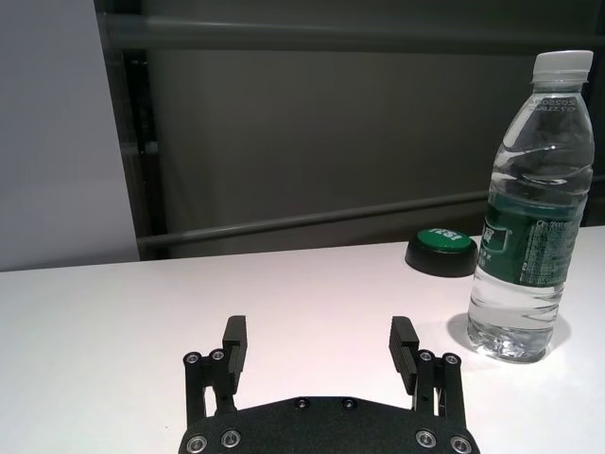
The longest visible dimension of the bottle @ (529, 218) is 9.0 inches.
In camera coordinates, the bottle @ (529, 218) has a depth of 10.1 inches.
